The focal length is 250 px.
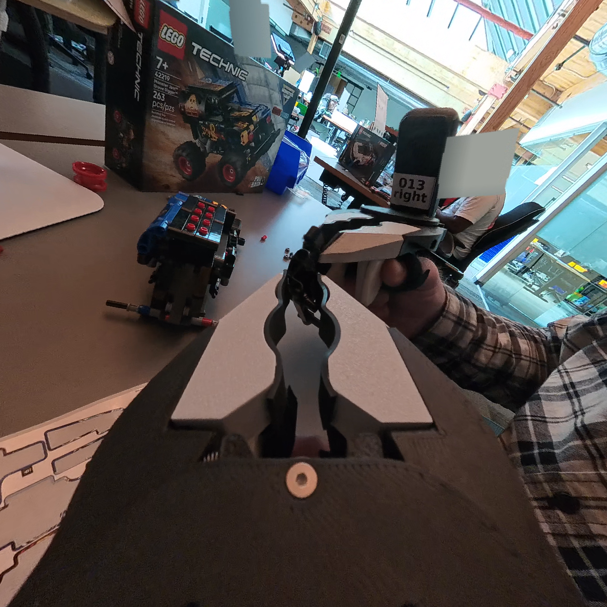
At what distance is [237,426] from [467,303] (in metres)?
0.295

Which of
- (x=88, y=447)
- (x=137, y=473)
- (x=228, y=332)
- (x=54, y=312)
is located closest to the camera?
(x=137, y=473)

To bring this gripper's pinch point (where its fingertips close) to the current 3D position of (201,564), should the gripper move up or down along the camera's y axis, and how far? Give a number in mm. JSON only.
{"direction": "down", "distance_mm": 56}

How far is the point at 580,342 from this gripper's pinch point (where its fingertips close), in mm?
307

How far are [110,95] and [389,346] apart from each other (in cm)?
42.6

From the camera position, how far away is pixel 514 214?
1781 mm

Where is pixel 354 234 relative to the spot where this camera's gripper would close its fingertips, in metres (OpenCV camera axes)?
(0.031, -0.027, 0.004)

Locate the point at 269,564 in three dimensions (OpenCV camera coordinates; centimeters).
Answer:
(-0.5, 4.1, 4.0)

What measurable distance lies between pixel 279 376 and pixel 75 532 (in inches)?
1.94

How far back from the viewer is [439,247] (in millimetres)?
1606

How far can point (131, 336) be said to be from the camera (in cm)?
19.5

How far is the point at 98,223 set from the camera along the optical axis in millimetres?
267

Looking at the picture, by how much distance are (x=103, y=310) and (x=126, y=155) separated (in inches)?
9.56

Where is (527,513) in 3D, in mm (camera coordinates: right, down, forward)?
(42, 40, 48)

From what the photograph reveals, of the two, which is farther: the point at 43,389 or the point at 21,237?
the point at 21,237

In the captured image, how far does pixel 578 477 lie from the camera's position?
0.176 metres

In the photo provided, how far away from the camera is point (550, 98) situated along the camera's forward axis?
4747 millimetres

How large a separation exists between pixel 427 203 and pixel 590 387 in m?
0.204

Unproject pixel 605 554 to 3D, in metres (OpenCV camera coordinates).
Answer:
(0.179, 0.148, 0.150)

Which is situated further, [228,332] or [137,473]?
[228,332]

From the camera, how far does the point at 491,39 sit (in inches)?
174.01

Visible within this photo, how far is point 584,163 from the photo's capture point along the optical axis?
356.2cm

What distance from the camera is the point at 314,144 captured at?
4237 mm

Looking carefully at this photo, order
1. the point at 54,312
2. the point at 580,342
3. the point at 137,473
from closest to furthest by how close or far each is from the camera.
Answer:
the point at 137,473 → the point at 54,312 → the point at 580,342

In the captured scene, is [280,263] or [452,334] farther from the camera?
[280,263]

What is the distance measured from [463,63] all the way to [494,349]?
682.5 cm

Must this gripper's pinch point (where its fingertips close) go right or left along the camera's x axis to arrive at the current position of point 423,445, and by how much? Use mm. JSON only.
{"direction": "right", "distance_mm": 27}
